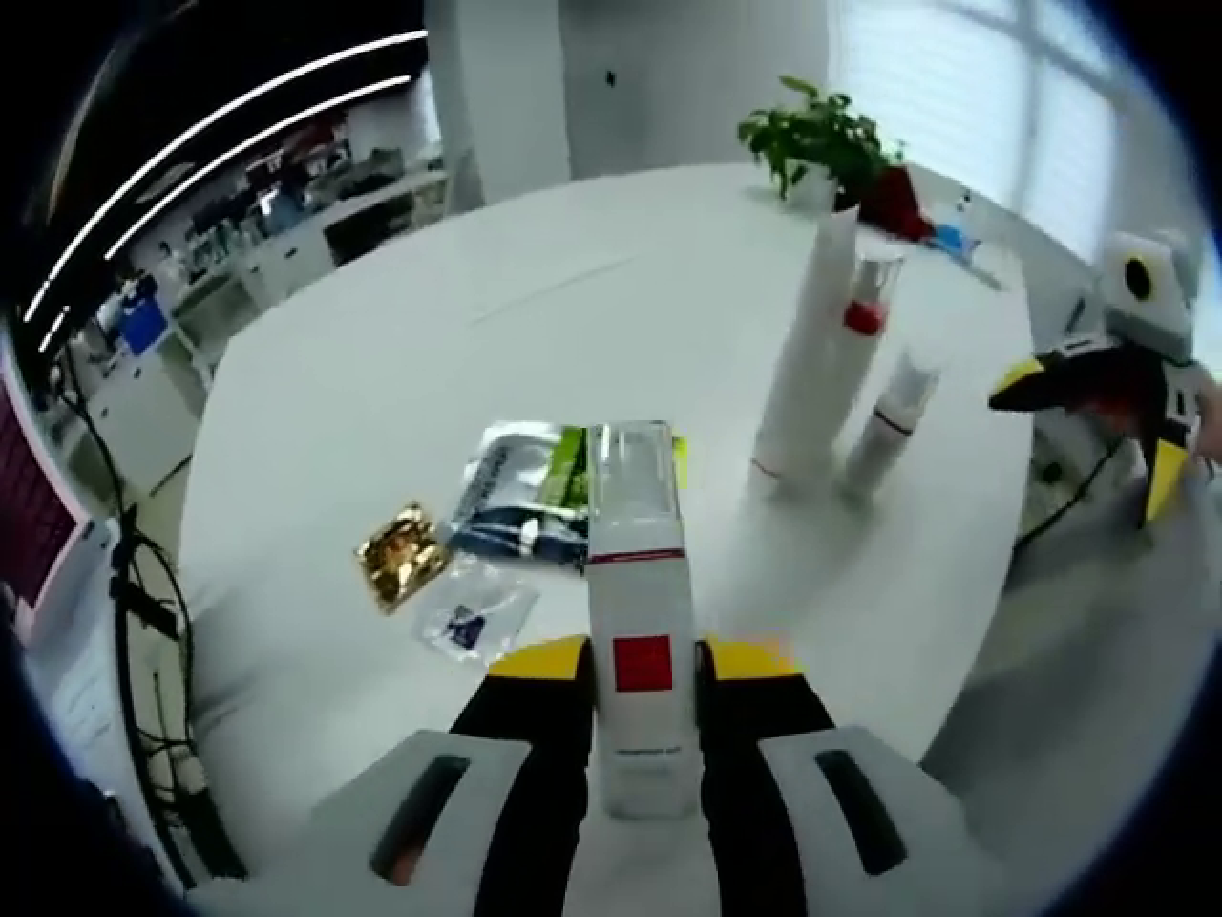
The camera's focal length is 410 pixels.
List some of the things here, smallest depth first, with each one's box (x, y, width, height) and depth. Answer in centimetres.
- white tube: [752, 208, 105, 273]; 22.2 cm
- clear plastic packet: [412, 554, 126, 113]; 22.3 cm
- gold foil packet: [355, 502, 96, 111]; 24.9 cm

